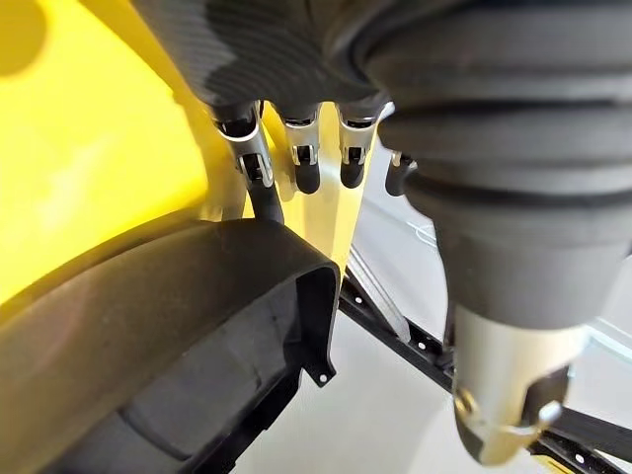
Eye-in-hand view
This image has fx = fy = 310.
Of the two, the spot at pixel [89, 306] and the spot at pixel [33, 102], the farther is the spot at pixel [89, 306].
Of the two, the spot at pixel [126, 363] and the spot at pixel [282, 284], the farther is the spot at pixel [282, 284].
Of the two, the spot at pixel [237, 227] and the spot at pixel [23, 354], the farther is the spot at pixel [237, 227].
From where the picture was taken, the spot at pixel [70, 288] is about 9.6cm away.
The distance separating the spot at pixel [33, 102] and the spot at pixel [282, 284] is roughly 7.2cm.
